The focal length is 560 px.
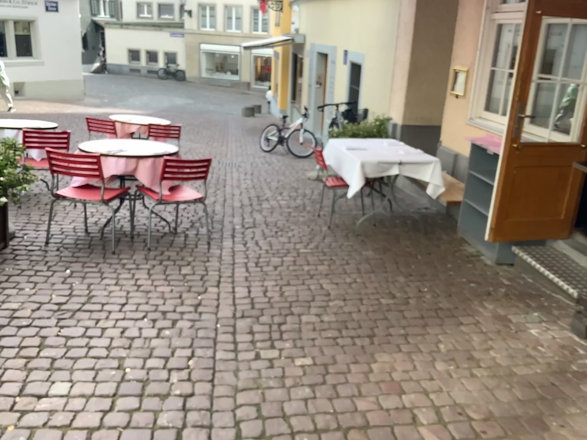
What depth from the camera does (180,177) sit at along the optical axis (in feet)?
14.7

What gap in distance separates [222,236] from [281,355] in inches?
89.9

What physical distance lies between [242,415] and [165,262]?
2.10 metres

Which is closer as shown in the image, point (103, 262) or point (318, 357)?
point (318, 357)

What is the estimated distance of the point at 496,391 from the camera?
8.09ft

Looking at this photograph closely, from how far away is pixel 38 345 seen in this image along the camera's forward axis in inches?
107

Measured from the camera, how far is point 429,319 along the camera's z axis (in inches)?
128

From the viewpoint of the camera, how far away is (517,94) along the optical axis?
3.71 metres

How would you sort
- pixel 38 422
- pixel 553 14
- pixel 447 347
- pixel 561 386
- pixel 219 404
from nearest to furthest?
pixel 38 422, pixel 219 404, pixel 561 386, pixel 447 347, pixel 553 14

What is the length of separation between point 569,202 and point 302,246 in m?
2.09

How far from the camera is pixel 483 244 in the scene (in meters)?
4.80

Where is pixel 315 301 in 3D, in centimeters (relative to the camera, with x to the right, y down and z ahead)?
(14, 51, 351)

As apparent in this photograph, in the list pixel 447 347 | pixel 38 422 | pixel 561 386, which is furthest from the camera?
pixel 447 347

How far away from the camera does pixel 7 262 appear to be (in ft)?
12.6

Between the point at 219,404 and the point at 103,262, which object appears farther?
the point at 103,262

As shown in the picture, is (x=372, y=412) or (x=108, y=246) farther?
(x=108, y=246)

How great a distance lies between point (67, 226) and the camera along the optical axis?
4.92 metres

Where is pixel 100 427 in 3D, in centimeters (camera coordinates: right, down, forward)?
(-73, 79, 210)

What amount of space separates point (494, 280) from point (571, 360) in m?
1.22

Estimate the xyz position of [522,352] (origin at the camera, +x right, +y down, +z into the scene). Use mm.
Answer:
(1188, 690, 2861)

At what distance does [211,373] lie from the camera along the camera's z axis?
2.58 meters

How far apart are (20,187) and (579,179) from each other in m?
3.99

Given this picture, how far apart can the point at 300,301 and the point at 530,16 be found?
2302 millimetres
